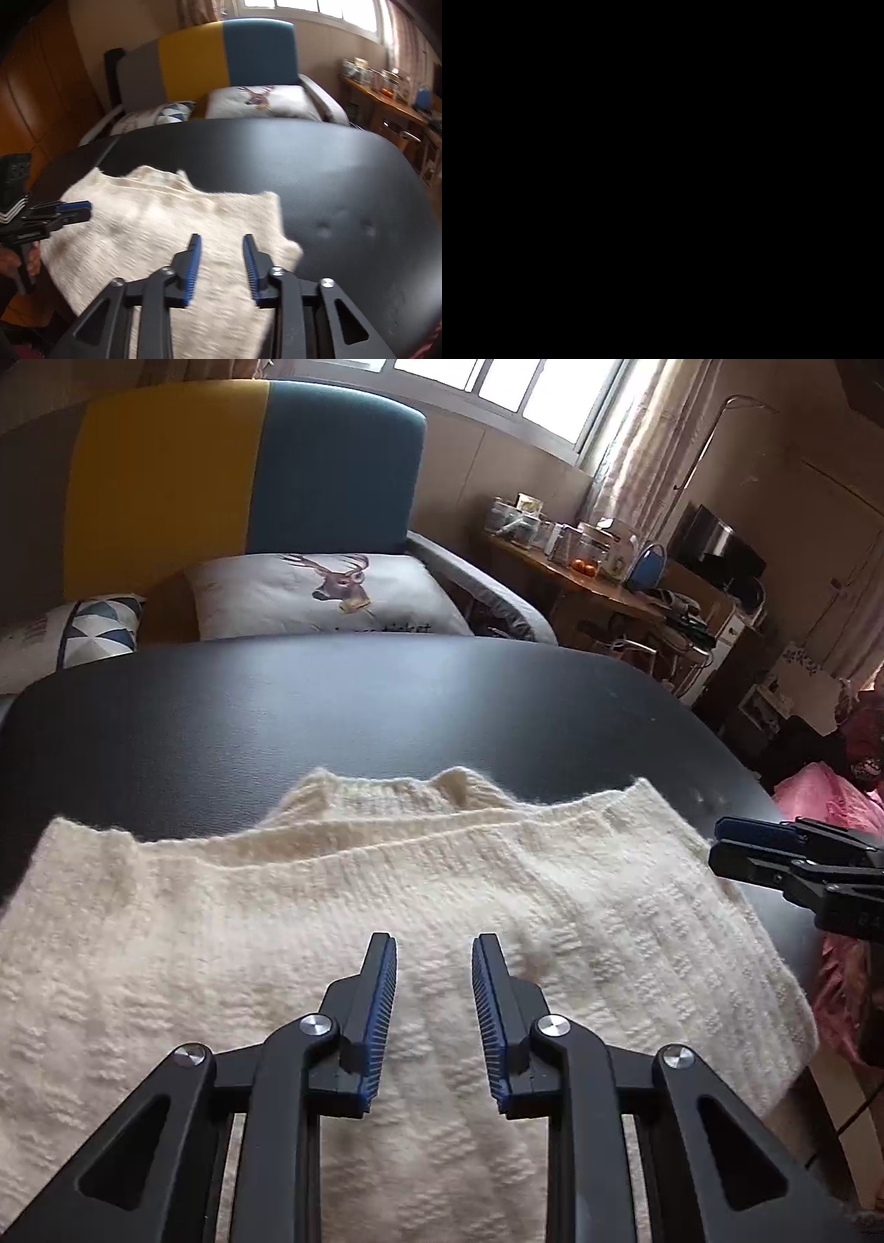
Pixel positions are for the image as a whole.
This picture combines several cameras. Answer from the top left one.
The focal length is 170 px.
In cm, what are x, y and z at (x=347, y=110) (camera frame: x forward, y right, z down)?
(87.0, 91.9, -60.1)

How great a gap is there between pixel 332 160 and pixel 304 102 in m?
0.49

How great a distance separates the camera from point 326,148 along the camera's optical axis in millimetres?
313

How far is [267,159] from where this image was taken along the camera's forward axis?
313 millimetres

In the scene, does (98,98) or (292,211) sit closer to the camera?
(292,211)

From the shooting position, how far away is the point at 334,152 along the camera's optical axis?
0.30 m

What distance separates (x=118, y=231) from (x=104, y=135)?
3.026 ft

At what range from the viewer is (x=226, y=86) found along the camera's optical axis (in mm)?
779

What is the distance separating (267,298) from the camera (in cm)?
6.7

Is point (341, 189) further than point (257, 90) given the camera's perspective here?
No

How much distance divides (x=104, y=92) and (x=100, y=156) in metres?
1.15

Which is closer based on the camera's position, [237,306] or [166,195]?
[237,306]

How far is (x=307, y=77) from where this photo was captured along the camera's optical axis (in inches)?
27.76

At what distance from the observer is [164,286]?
6.9cm

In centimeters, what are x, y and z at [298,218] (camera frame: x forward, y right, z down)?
(23.0, 11.5, 3.6)

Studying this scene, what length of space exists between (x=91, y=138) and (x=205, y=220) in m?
0.94

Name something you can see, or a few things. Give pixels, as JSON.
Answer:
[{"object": "sweater", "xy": [154, 228]}]

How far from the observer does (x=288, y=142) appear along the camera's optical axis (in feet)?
1.11
